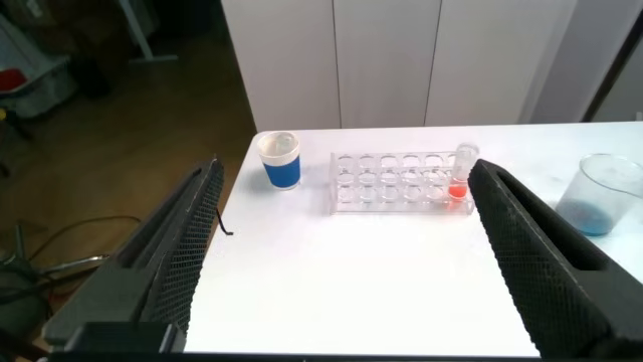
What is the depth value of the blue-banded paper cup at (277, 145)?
About 59.8 centimetres.
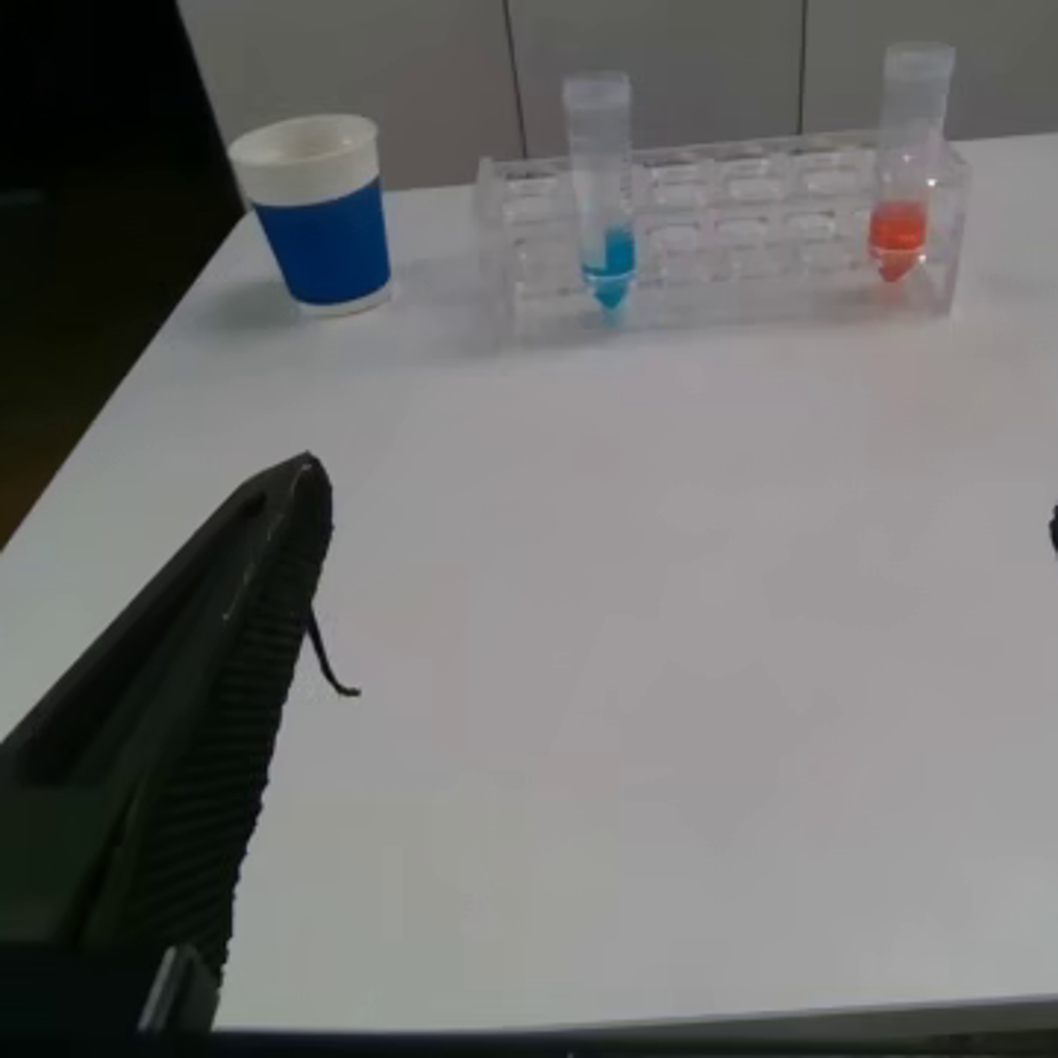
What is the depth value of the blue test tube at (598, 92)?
About 43.7 centimetres.
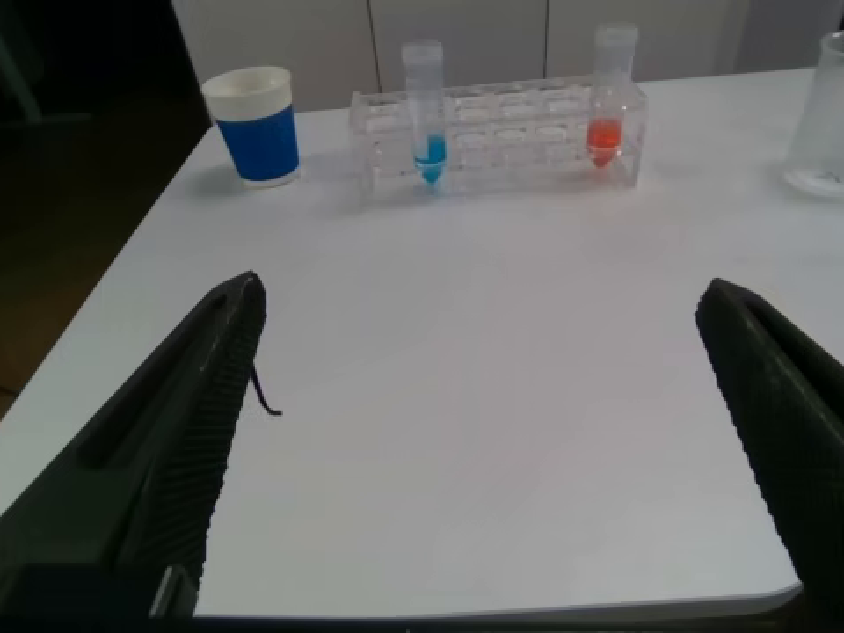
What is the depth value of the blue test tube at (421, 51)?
About 43.5 centimetres.
